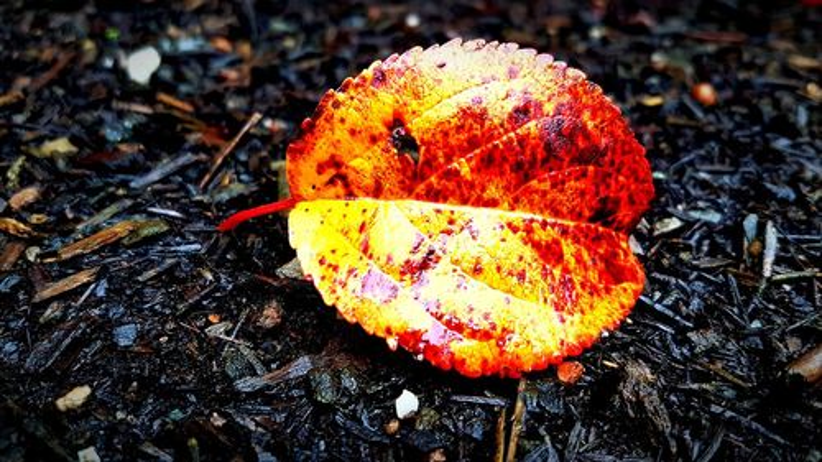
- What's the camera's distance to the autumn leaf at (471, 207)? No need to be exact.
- Roughly 124 mm.
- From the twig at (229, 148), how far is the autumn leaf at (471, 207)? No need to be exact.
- Roughly 58 mm.
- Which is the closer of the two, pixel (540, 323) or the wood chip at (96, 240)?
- Pixel (540, 323).
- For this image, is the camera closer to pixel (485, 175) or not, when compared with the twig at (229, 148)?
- Yes.
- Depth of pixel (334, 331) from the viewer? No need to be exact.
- Roughly 131 mm.
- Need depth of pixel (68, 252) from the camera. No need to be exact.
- Roughly 140 mm.
